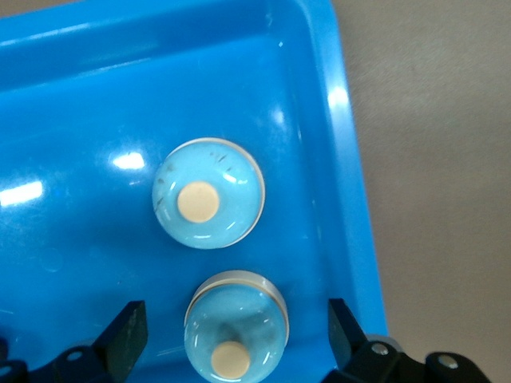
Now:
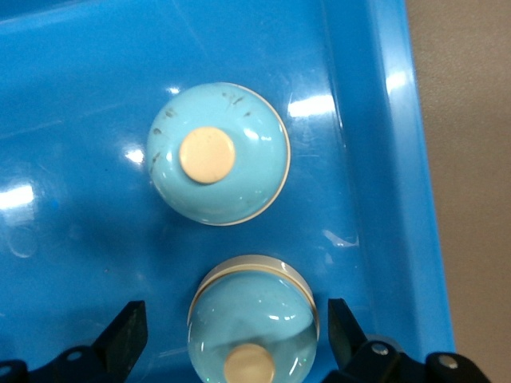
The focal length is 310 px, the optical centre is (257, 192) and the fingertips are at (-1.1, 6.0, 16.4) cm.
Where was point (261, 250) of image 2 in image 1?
[244, 266]
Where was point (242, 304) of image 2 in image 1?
[227, 310]
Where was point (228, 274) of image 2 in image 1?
[217, 286]
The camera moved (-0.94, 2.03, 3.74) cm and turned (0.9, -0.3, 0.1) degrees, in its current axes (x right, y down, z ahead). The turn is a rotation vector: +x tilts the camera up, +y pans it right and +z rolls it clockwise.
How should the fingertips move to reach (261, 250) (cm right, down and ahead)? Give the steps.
Match in image 1: (244, 266)
Lens distortion: small
Corrected for the turn = (244, 266) rotated by (-0.9, 0.3, -0.1) degrees = (246, 271)
Disparity in y = 271 - 250 = 21 px
Pixels from centre = 271 - 192 = 79 px
Depth = (focal length × move down - pixels from centre × move ahead) / disparity = (310 × 2.03 - 79 × 3.74) / 21 = (629.3 - 295.46) / 21 = 333.84 / 21 = 15.9 cm
Right of the camera = (x - centre x) × depth / focal length = (261 - 257) × 15.9 / 310 = 0.2 cm
Down from the camera = (y - centre y) × depth / focal length = (250 - 192) × 15.9 / 310 = 3.0 cm
Offset = (right, down, depth) - fingertips = (0.2, 3.0, 15.9) - (-1.1, 6.0, 16.4) = (1.3, -3.0, -0.5) cm
Would the fingertips close on that exact spot? no
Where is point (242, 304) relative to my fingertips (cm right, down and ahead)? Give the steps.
Match in image 1: (227, 310)
Lens distortion: small, but there's too little parallax to triangulate reliably
Estimated depth ≈ 13.0 cm
Right of the camera = (x - centre x) × depth / focal length = (242 - 257) × 13.0 / 310 = -0.6 cm
Down from the camera = (y - centre y) × depth / focal length = (304 - 192) × 13.0 / 310 = 4.7 cm
Offset = (right, down, depth) - fingertips = (-0.6, 4.7, 13.0) - (-1.1, 6.0, 16.4) = (0.5, -1.3, -3.4) cm
Would the fingertips close on that exact spot? maybe
